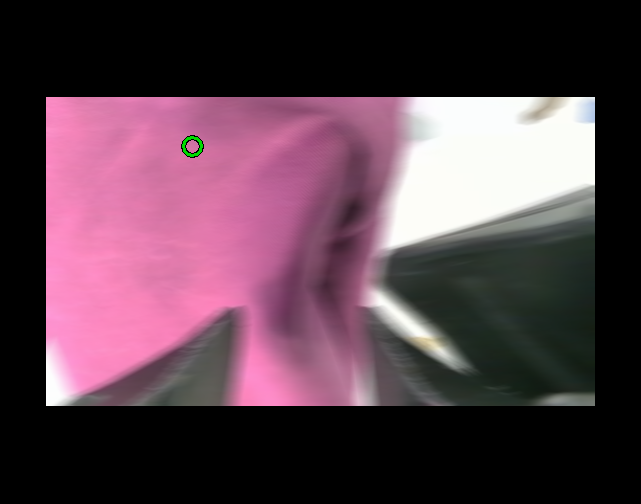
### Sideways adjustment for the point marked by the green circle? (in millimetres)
40 left

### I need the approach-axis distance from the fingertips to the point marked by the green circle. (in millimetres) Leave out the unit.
46

